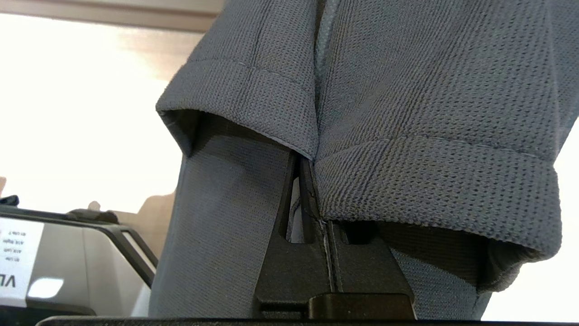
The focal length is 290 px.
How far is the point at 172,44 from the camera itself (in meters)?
0.649

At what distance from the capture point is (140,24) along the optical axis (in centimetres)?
64.8

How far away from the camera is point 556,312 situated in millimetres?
647

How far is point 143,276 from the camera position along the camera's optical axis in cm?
35.6

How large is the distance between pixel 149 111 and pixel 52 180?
23.5 centimetres

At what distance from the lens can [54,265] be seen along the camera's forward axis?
0.343 metres

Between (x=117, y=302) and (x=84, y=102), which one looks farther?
(x=84, y=102)

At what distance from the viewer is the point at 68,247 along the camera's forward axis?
346mm

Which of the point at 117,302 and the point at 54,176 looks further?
the point at 54,176

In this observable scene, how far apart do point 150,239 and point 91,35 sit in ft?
1.522

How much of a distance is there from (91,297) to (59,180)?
360 millimetres

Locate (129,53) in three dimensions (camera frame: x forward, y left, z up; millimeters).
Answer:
(639, 351, 239)

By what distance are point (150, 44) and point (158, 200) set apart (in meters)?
0.346

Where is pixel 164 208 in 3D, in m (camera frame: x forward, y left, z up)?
(0.602, 0.256, -0.095)

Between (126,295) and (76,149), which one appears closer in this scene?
(126,295)

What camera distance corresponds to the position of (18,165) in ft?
1.923

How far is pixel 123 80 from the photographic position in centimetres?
63.0

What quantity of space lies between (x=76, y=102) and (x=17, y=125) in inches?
4.75

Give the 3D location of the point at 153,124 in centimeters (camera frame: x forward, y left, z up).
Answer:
(62.3, 28.9, 8.1)

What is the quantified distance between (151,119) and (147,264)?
349 mm

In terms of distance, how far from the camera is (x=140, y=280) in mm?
351
